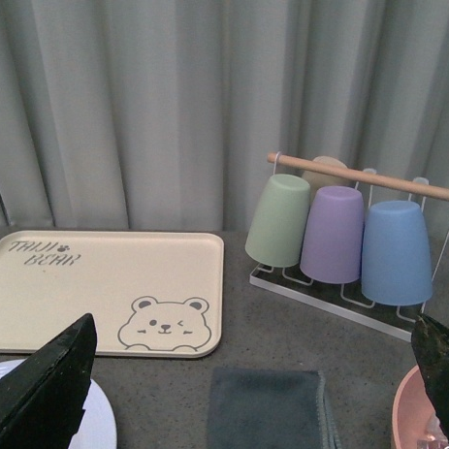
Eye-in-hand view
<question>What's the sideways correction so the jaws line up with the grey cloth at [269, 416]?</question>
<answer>right: 4.5 cm</answer>
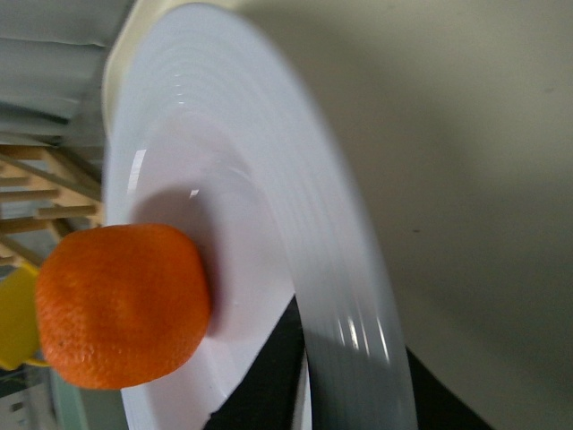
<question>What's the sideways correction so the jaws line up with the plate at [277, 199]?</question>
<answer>left: 1.0 cm</answer>
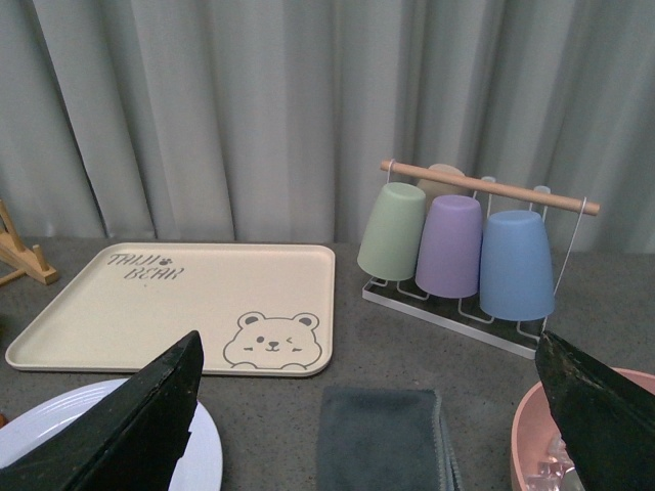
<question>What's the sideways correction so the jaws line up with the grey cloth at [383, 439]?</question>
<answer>right: 4.3 cm</answer>
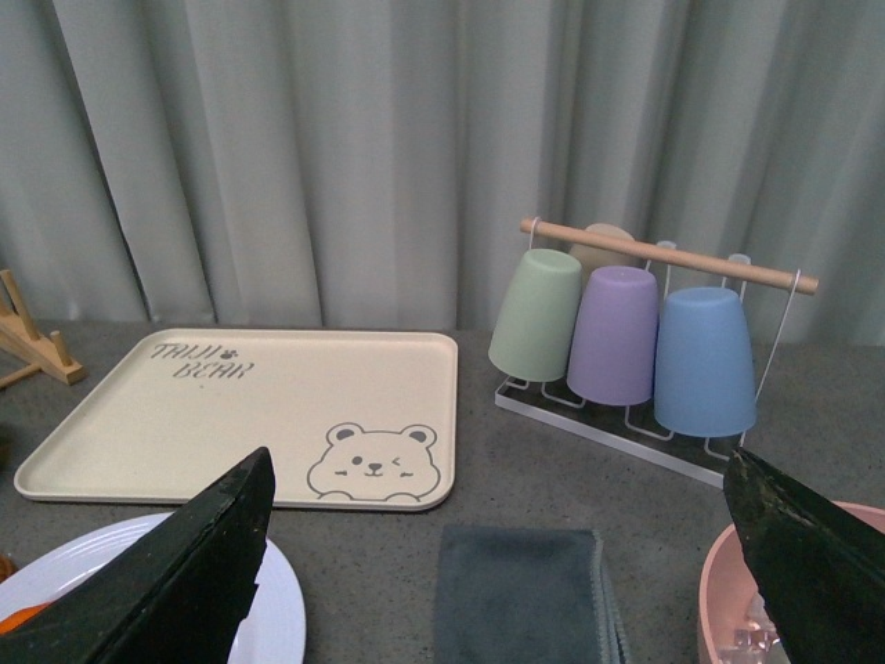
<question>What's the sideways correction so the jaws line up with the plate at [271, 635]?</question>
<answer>left: 11.6 cm</answer>
